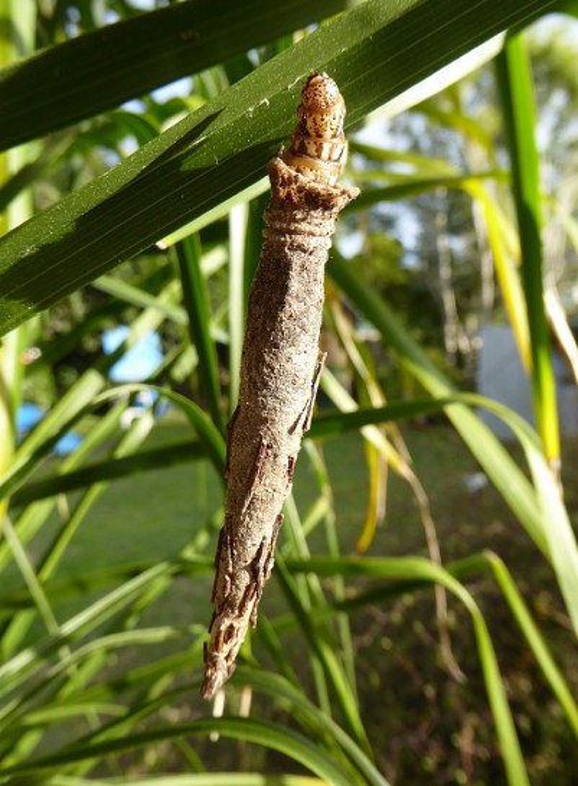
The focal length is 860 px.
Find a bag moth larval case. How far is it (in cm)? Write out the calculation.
Position in the image: (278, 368)
Opposite edges: (209, 697), (326, 78)
Size in the image = √((326 - 209)² + (697 - 78)²) = 630 px
True size ≈ 6.5 cm
Distance = focal length × true size / size in the image = 860 × 6.5 / 630 = 8.9 cm
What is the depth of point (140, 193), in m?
0.090
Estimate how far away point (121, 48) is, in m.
0.099
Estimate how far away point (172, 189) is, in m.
0.091
